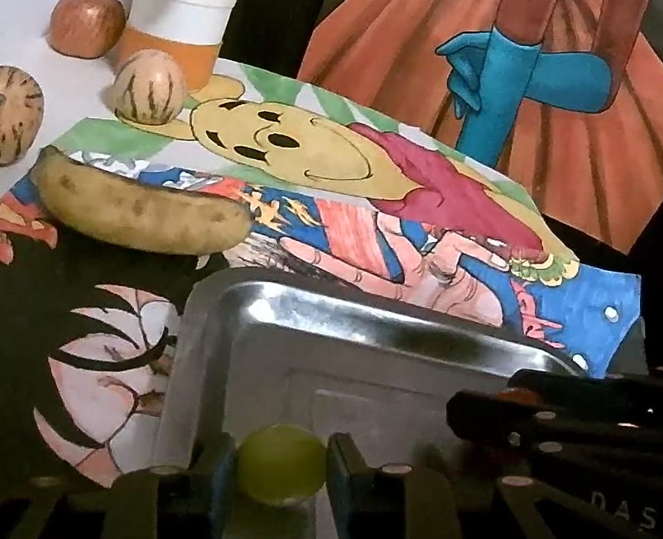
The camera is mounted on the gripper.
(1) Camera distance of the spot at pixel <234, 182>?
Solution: 28.9 cm.
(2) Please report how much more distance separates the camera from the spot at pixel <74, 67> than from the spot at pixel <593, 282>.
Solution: Estimated 6.2 cm.
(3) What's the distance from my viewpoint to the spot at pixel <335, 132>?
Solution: I'd estimate 44.2 cm.
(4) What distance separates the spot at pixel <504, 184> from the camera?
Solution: Depth: 52.5 cm.
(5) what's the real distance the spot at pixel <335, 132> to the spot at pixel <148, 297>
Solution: Around 27.0 cm.
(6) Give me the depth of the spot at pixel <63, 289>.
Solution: Depth: 20.0 cm.
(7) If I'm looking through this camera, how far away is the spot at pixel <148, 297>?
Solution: Depth: 21.5 cm.
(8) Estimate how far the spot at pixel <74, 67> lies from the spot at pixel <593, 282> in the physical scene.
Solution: The distance is about 41.5 cm.
